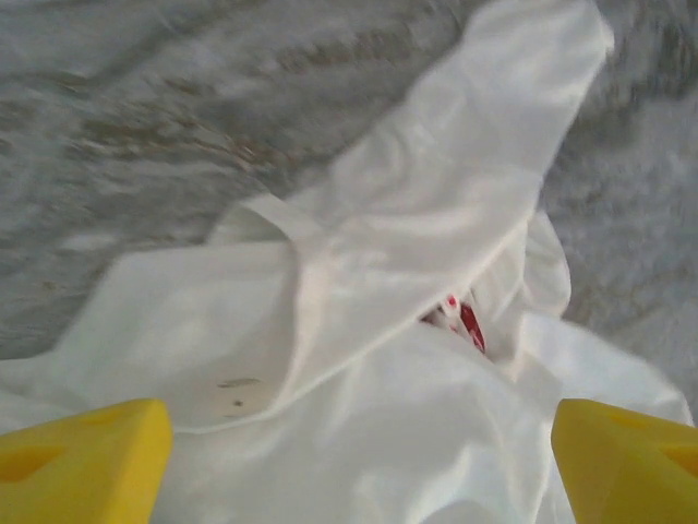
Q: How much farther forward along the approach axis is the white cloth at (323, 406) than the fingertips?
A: ~9 centimetres
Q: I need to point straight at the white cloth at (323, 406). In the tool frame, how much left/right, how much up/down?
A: left by 2 centimetres and down by 8 centimetres
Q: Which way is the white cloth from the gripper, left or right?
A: left
